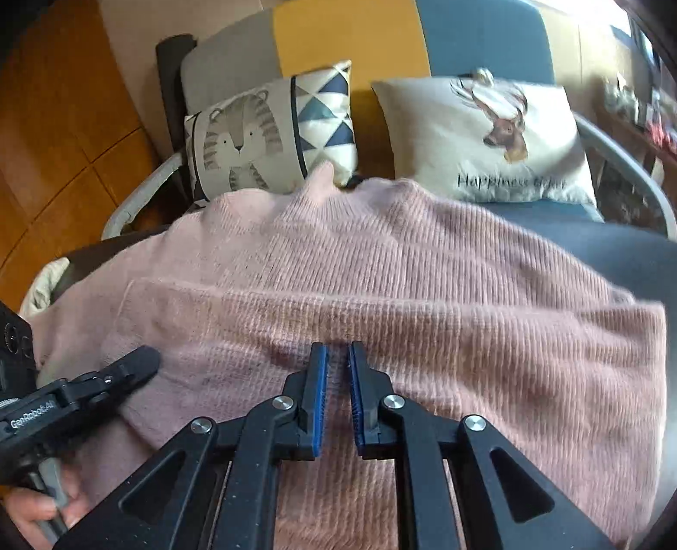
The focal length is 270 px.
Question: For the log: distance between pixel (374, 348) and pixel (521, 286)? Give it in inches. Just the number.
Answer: 3.6

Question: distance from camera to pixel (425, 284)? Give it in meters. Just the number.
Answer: 0.139

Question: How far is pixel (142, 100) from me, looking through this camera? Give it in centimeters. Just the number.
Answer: 78.1

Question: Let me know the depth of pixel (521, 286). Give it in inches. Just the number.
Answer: 4.9

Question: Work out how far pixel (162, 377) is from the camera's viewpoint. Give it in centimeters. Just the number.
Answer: 12.5

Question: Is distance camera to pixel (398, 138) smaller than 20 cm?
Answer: No.

